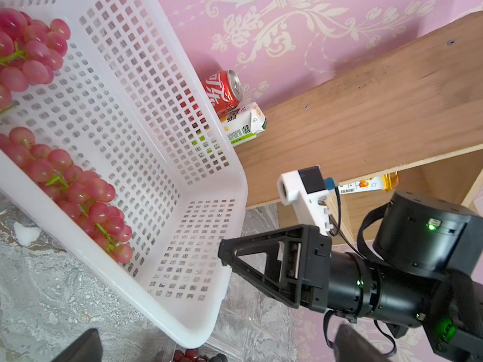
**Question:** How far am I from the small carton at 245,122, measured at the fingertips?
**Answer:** approximately 37.8 cm

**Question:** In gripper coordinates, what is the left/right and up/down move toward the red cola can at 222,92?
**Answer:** right: 0.6 cm and up: 6.2 cm

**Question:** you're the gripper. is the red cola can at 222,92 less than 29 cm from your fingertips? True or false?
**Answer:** false

